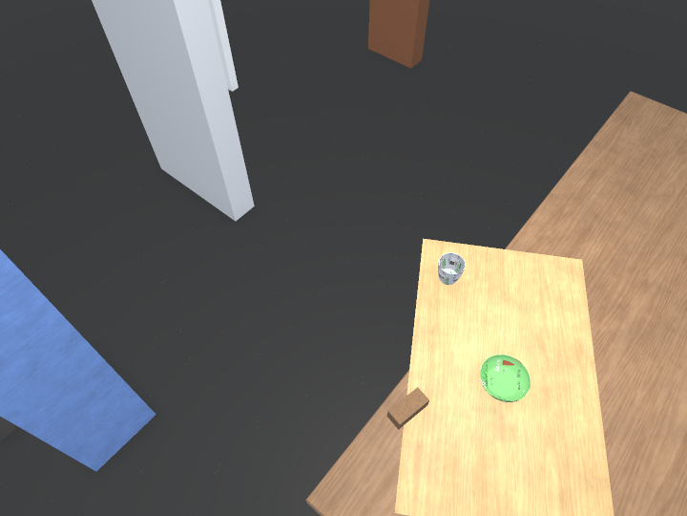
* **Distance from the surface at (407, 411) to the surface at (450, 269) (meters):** 0.352
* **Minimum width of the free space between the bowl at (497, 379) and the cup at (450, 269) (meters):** 0.183
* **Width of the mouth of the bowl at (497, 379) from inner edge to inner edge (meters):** 0.094
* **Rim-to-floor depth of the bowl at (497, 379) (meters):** 0.019
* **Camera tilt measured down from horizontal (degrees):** 55
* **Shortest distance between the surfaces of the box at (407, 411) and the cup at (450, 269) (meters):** 0.255
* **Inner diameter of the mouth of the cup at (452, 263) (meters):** 0.054
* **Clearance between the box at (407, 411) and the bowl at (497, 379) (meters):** 0.109
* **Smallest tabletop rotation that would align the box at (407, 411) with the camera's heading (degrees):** 52
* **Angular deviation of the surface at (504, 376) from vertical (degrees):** 90
